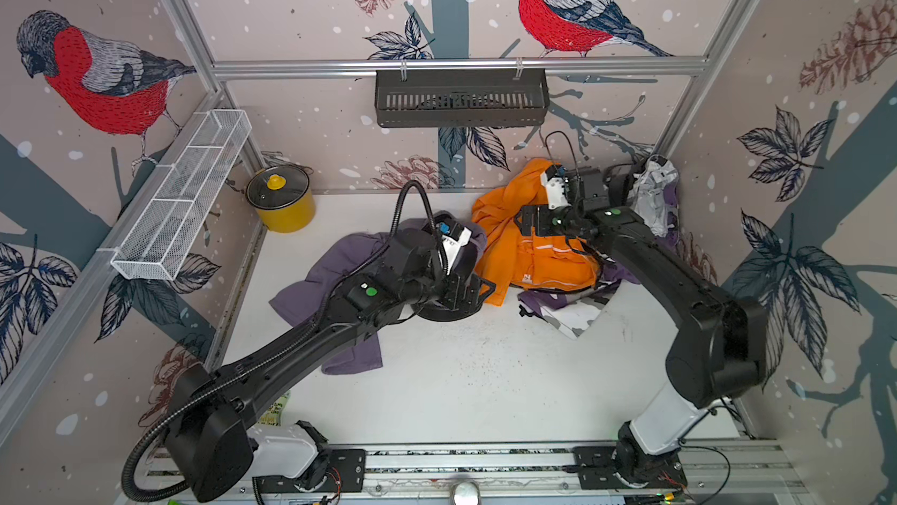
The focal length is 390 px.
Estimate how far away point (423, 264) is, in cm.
58.8
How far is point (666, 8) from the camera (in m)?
0.87
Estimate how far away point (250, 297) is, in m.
1.00
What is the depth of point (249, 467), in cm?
45.6
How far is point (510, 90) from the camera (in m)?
0.96
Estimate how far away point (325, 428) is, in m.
0.81
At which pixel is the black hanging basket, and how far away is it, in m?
(407, 98), 1.082 m
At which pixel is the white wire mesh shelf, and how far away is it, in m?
(177, 198), 0.791 m
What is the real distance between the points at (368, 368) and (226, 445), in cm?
48.6
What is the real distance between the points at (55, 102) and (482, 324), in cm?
88.9
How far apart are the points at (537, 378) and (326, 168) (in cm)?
84.9
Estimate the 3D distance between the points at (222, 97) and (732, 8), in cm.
119.8
